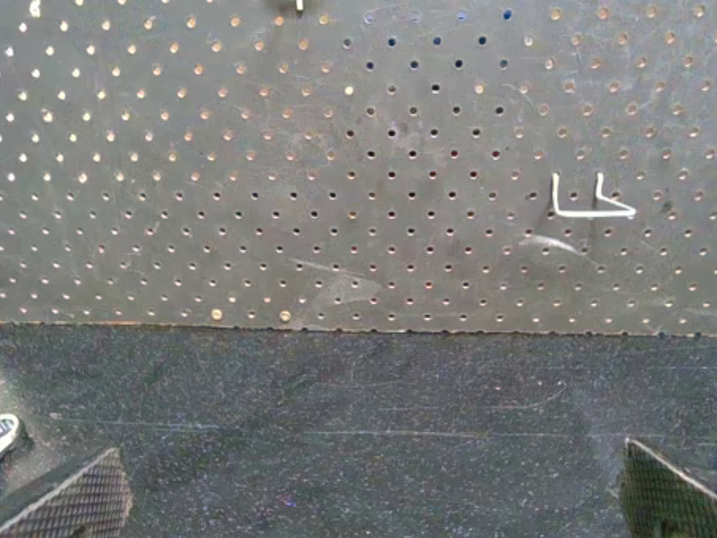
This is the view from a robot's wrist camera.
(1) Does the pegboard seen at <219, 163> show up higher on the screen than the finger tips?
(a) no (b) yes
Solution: (b) yes
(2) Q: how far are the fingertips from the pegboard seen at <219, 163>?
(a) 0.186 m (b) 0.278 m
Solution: (b) 0.278 m
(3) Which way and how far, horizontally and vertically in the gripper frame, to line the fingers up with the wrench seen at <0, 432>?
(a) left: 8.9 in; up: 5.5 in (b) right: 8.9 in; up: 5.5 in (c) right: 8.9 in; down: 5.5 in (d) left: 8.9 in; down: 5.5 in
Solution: (d) left: 8.9 in; down: 5.5 in
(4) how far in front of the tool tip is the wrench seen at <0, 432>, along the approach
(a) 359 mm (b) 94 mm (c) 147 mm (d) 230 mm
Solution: (c) 147 mm
